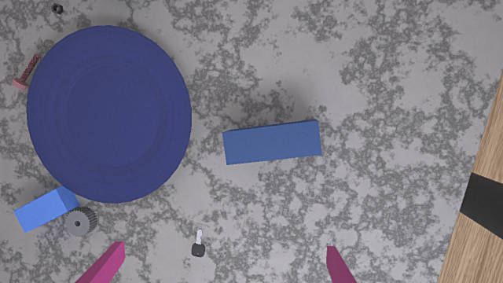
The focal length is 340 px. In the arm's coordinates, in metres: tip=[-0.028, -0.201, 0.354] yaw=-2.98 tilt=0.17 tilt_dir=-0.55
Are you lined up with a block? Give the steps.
Block: pixel (272, 142)
Spot straight below the gripper: (277, 151)
Offset right in the picture ≈ -0.006 m
Offset up in the picture ≈ 0.010 m
Picture right, in the arm's axes = (cos(yaw), sin(yaw)) = (cos(-2.98), sin(-2.98)) = (-0.987, -0.161)
Picture up, in the arm's axes = (-sin(yaw), cos(yaw)) = (0.161, -0.987)
Move = offset right × picture right + offset up × picture up = -0.006 × (-0.987, -0.161) + 0.010 × (0.161, -0.987) = (0.008, -0.009) m
New position = tip + move = (-0.028, -0.201) + (0.008, -0.009) = (-0.020, -0.210) m
Length of the move = √(0.008² + (-0.009)²) = 0.012 m
Lined up (within 0.02 m)? 0.012 < 0.02, so yes
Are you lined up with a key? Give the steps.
Key: pixel (198, 245)
Spot straight below the gripper: (277, 151)
Offset right in the picture ≈ -0.112 m
Offset up in the picture ≈ -0.145 m
Picture right, in the arm's axes = (cos(yaw), sin(yaw)) = (cos(-2.98), sin(-2.98)) = (-0.987, -0.161)
Picture up, in the arm's axes = (-sin(yaw), cos(yaw)) = (0.161, -0.987)
Move = offset right × picture right + offset up × picture up = -0.112 × (-0.987, -0.161) + (-0.145) × (0.161, -0.987) = (0.087, 0.161) m
New position = tip + move = (-0.028, -0.201) + (0.087, 0.161) = (0.059, -0.040) m
Length of the move = √(0.087² + 0.161²) = 0.183 m
Lined up (within 0.02 m)? 0.183 ≥ 0.02, so no
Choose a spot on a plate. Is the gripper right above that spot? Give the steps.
Plate: pixel (108, 114)
Spot straight below the gripper: (277, 151)
Offset right in the picture ≈ -0.241 m
Offset up in the picture ≈ 0.038 m
Picture right, in the arm's axes = (cos(yaw), sin(yaw)) = (cos(-2.98), sin(-2.98)) = (-0.987, -0.161)
Picture up, in the arm's axes = (-sin(yaw), cos(yaw)) = (0.161, -0.987)
Move = offset right × picture right + offset up × picture up = -0.241 × (-0.987, -0.161) + 0.038 × (0.161, -0.987) = (0.244, 0.001) m
New position = tip + move = (-0.028, -0.201) + (0.244, 0.001) = (0.216, -0.200) m
Length of the move = √(0.244² + 0.001²) = 0.244 m
Lined up (within 0.02 m)? 0.244 ≥ 0.02, so no
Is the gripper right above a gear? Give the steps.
Gear: pixel (81, 221)
Spot straight below the gripper: (277, 151)
Offset right in the picture ≈ -0.279 m
Offset up in the picture ≈ -0.115 m
Picture right, in the arm's axes = (cos(yaw), sin(yaw)) = (cos(-2.98), sin(-2.98)) = (-0.987, -0.161)
Picture up, in the arm's axes = (-sin(yaw), cos(yaw)) = (0.161, -0.987)
Move = offset right × picture right + offset up × picture up = -0.279 × (-0.987, -0.161) + (-0.115) × (0.161, -0.987) = (0.257, 0.158) m
New position = tip + move = (-0.028, -0.201) + (0.257, 0.158) = (0.229, -0.043) m
Length of the move = √(0.257² + 0.158²) = 0.302 m
Lined up (within 0.02 m)? 0.302 ≥ 0.02, so no
